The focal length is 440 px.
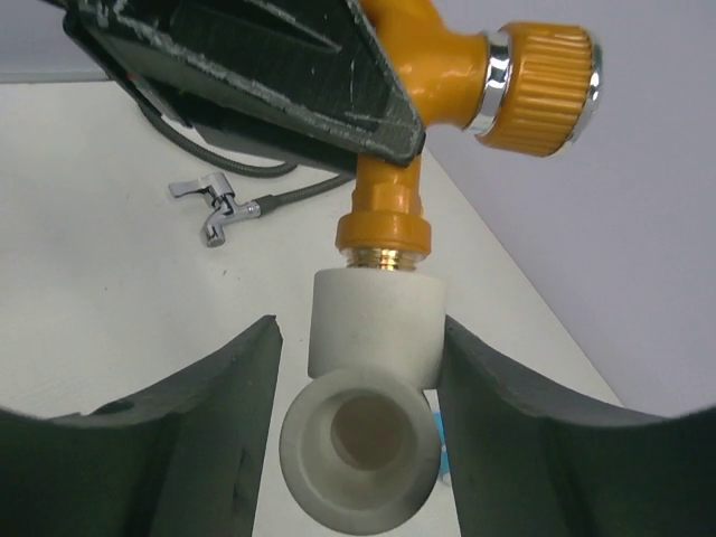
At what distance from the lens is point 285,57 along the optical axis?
11.4cm

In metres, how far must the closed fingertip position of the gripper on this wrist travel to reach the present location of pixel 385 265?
0.042

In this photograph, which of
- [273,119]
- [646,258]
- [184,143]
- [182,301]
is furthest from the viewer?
[646,258]

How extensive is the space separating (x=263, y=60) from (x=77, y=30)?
0.048 m

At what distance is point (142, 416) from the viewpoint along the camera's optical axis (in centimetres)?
6.9

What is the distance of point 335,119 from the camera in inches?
4.48

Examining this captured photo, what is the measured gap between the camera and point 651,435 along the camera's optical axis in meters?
0.043

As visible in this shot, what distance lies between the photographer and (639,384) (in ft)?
1.962

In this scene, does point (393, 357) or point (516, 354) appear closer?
point (393, 357)

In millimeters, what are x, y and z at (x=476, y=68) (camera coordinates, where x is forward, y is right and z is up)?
(123, 33, 58)

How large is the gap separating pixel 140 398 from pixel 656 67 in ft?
1.985

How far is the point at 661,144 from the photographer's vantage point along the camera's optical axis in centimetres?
50.0

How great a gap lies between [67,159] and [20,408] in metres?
0.255

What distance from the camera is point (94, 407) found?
0.343m

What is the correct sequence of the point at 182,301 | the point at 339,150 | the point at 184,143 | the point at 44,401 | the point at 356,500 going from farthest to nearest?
the point at 184,143 > the point at 182,301 > the point at 44,401 > the point at 339,150 > the point at 356,500

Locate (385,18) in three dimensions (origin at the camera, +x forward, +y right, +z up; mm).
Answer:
(126, 8, 74)

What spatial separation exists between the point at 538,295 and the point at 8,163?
2.226ft

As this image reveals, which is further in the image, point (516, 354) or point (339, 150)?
point (516, 354)

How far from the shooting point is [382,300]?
10.5 centimetres

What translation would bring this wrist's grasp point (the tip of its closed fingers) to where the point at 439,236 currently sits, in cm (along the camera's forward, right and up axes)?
(48.8, 11.8, 7.2)

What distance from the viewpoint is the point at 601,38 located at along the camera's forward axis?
0.514m

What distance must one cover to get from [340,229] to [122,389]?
323 millimetres

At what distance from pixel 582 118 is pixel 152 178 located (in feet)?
1.512

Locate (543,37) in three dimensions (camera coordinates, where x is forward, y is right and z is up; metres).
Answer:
(0.123, 0.052, 0.067)

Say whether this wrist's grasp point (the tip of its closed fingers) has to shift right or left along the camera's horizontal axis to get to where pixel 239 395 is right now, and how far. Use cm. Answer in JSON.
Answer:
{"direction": "left", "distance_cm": 2.6}

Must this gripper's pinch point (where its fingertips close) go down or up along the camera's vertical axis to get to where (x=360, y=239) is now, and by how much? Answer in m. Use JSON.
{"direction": "up", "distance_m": 0.026}

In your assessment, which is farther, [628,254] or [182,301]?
[628,254]
